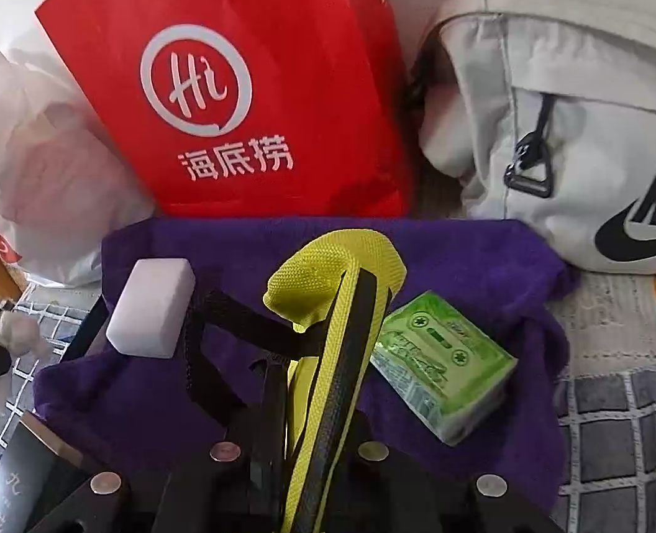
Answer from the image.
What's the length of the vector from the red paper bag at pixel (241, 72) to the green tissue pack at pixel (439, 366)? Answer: Approx. 20.0 cm
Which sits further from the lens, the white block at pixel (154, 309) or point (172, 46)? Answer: The white block at pixel (154, 309)
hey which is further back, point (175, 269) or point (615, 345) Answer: Point (175, 269)
